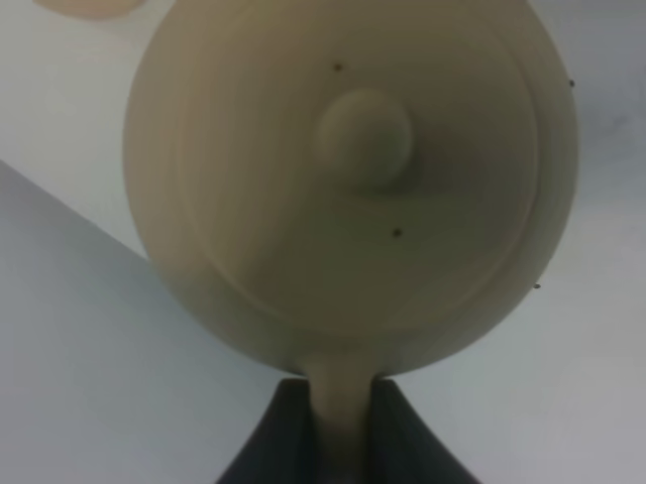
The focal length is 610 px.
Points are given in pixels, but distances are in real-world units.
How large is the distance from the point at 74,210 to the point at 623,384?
0.34 meters

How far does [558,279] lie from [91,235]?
0.959 feet

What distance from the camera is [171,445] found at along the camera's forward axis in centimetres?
41.8

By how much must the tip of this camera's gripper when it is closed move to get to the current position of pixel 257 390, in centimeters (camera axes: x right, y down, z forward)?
(-5.4, 7.4, 32.0)

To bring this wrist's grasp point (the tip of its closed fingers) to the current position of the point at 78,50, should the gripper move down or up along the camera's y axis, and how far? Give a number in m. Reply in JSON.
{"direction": "up", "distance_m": 0.119}

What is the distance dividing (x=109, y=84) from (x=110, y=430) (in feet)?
0.74

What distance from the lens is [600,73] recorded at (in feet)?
0.62

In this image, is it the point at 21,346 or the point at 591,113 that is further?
the point at 21,346

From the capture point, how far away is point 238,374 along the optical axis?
1.443 feet

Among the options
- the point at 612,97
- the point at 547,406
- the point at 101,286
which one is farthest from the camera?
the point at 101,286

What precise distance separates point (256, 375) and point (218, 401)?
0.105 ft

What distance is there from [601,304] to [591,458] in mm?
135

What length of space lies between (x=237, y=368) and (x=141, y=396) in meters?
0.07

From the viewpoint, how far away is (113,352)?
407mm

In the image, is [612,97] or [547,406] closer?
[612,97]

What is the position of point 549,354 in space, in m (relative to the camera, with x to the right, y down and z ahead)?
(0.108, 0.053, 0.302)

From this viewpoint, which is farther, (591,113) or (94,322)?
(94,322)

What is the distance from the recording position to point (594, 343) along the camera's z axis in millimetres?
282

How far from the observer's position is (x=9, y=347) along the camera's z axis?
37.4 centimetres

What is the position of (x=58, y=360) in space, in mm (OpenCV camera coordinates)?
(-169, 72, 387)

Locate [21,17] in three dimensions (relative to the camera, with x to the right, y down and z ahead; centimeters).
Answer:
(-13.9, -10.4, 27.9)

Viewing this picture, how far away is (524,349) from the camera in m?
0.31

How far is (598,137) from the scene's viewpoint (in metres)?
0.20

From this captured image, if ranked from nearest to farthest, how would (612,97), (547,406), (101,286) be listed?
(612,97), (547,406), (101,286)

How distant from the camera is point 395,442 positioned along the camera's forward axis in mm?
93

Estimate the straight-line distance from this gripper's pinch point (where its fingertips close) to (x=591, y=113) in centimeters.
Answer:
13.3

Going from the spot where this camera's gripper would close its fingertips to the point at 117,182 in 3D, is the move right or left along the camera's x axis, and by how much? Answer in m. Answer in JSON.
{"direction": "left", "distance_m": 0.126}
